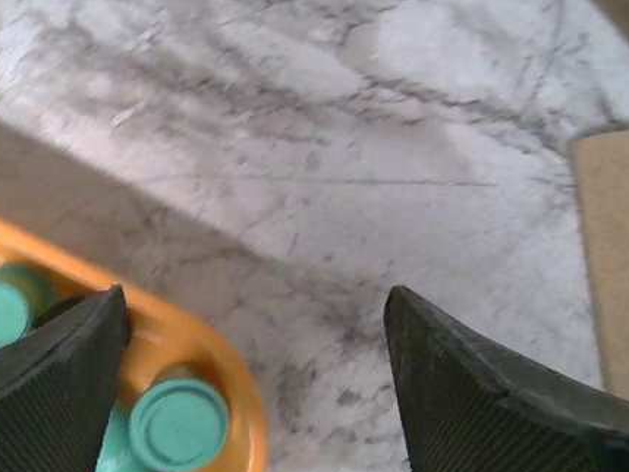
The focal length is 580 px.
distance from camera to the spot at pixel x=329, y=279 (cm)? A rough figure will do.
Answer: Roughly 27 cm
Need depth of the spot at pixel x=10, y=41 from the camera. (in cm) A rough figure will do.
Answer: Roughly 24 cm
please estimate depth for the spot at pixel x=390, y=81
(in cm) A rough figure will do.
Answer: Roughly 29 cm
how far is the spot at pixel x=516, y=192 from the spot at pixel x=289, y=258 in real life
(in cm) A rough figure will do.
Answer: Roughly 12 cm
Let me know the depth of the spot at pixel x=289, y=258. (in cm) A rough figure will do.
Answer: Roughly 27 cm
